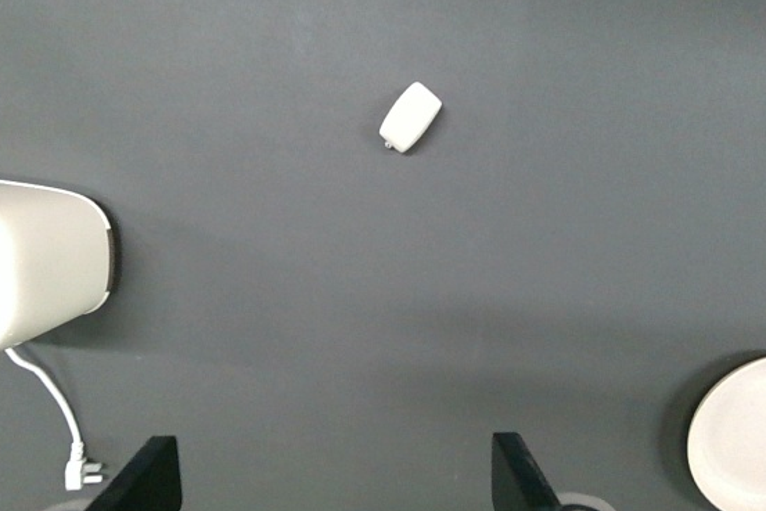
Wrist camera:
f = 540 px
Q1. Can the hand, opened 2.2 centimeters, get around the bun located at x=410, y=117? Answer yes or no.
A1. No.

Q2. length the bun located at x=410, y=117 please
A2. Around 6.6 centimeters.

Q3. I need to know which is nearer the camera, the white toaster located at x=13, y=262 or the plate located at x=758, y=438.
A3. The white toaster.

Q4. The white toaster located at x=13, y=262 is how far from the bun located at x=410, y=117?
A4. Around 36.8 centimeters.

